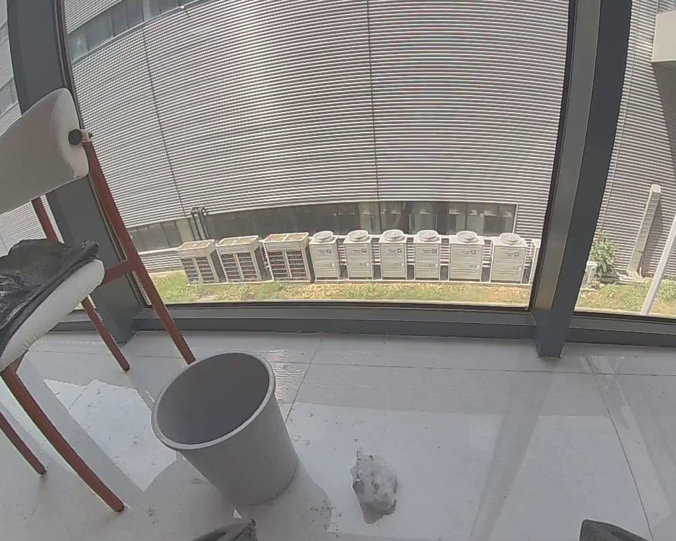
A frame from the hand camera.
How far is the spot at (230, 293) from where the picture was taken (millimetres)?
roughly 1240 millimetres
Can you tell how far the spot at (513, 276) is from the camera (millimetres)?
roughly 921 millimetres
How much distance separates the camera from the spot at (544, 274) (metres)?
roughly 0.833 metres
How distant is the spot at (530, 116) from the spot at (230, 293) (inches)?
roughly 42.0 inches
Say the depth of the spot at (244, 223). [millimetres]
roughly 1103 millimetres
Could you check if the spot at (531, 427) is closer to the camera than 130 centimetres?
yes
